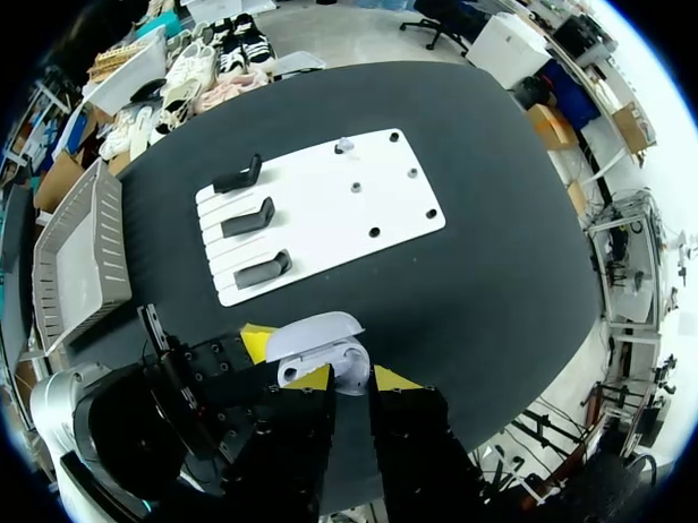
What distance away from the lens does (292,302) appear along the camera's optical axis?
0.886 ft

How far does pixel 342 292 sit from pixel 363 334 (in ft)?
0.18

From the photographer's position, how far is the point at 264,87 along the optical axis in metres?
0.31

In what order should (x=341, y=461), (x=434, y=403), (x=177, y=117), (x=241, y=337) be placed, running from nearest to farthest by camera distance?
(x=434, y=403) → (x=241, y=337) → (x=341, y=461) → (x=177, y=117)

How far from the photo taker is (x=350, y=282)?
0.28 meters

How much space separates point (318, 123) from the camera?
0.994 ft

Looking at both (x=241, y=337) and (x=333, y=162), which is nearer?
(x=241, y=337)

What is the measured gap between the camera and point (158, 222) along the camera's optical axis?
264mm

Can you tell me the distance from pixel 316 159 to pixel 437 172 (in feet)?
0.56

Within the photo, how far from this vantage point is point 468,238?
0.992 ft

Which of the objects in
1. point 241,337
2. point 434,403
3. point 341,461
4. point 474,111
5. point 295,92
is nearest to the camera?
point 434,403

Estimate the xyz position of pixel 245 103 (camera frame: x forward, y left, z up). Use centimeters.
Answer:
(29.9, 16.7, 25.9)

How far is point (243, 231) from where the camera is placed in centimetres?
24.6

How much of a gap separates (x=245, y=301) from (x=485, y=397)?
369mm

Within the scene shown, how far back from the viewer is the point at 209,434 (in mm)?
102

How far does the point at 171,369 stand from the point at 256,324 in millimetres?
162

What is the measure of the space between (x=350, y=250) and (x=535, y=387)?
16.15 inches

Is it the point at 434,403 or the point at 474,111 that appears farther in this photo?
the point at 474,111

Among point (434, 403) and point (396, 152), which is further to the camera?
point (396, 152)

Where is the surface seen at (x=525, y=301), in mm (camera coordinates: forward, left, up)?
(302, -281, -60)

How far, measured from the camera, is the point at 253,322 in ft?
0.86

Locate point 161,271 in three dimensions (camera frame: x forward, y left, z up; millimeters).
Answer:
(256, 259, -9)

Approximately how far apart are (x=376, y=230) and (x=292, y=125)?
199 mm
